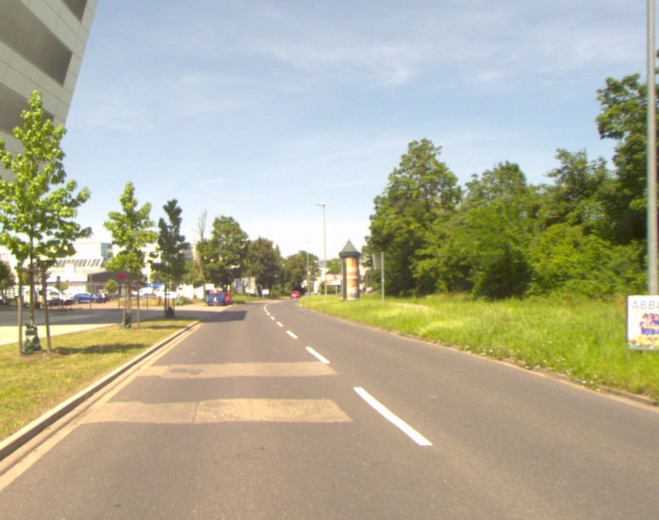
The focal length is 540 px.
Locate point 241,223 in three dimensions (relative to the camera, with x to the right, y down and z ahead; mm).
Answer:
(-11423, -4426, 66900)

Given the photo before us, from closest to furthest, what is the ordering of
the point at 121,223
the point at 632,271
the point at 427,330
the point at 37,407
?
1. the point at 37,407
2. the point at 427,330
3. the point at 121,223
4. the point at 632,271

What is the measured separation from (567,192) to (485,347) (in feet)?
109

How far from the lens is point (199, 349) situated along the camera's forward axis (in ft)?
48.4

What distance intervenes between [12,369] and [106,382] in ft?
7.78

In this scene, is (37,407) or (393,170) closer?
(37,407)

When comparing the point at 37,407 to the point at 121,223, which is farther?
the point at 121,223

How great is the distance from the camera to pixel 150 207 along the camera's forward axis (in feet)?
65.0

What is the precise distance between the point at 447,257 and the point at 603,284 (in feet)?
61.3

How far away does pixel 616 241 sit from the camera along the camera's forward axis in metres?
33.7

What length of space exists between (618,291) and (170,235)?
908 inches

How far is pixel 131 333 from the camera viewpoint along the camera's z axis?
18114mm

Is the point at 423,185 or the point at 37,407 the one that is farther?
the point at 423,185

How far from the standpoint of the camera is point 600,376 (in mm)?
9437

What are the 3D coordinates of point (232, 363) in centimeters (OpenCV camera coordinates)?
(-207, 213, 1088)

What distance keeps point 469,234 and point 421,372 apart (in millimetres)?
34020

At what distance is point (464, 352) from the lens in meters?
13.7

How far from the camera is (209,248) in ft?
210

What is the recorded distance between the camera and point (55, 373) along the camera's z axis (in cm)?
912

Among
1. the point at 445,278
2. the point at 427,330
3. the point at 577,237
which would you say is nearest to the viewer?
the point at 427,330

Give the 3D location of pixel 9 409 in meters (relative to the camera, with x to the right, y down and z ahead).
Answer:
(-4.24, 1.97, 6.42)

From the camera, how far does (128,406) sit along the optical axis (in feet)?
23.7

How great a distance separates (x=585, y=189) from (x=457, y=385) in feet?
120
